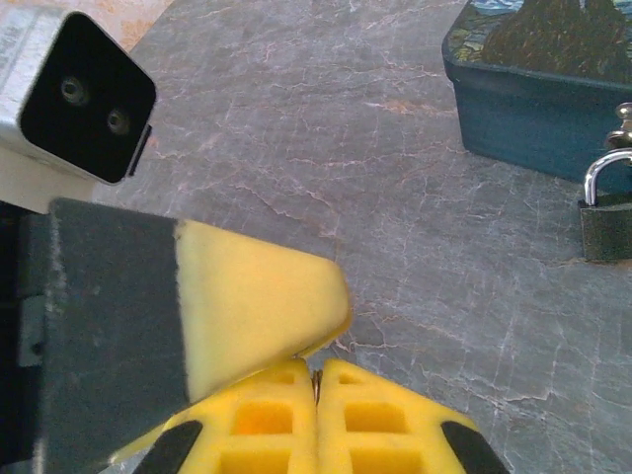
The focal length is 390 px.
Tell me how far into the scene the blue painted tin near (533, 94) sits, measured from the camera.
6.3 inches

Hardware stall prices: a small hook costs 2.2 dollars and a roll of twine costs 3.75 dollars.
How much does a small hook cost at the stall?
A small hook costs 2.2 dollars.

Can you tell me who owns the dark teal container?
No, I can't tell from the photo.

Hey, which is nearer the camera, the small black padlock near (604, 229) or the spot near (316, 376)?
the spot near (316, 376)

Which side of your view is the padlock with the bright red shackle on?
The right, but its shackle is silver.

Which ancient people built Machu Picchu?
The Inca.

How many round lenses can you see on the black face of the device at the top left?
Two lenses.

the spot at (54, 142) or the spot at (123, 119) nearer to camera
the spot at (54, 142)

